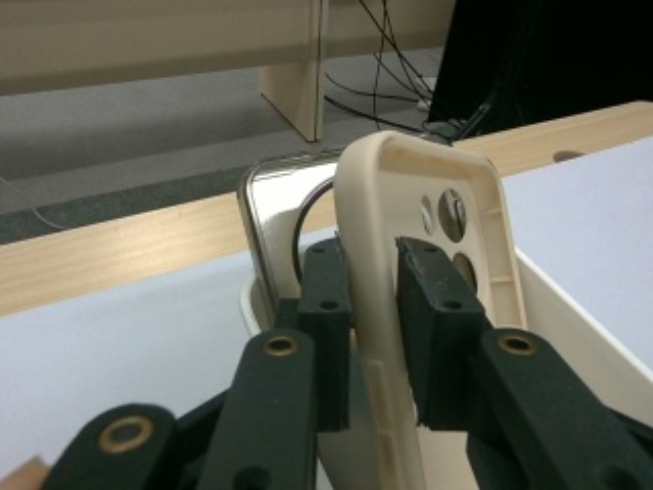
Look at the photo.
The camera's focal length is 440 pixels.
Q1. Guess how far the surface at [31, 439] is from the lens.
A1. 19.7 centimeters

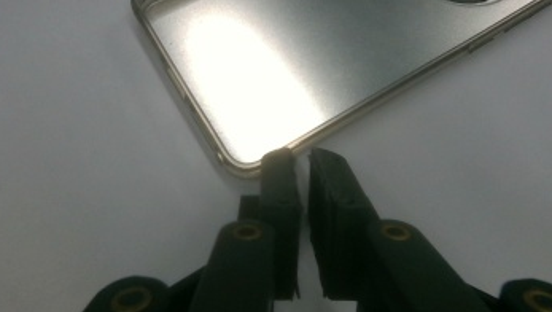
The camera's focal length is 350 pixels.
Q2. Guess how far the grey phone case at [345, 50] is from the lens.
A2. 13.1 centimeters

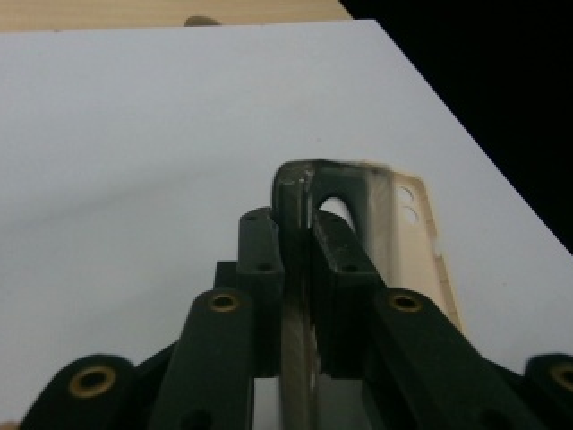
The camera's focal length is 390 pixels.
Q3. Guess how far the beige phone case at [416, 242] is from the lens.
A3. 34.0 centimeters

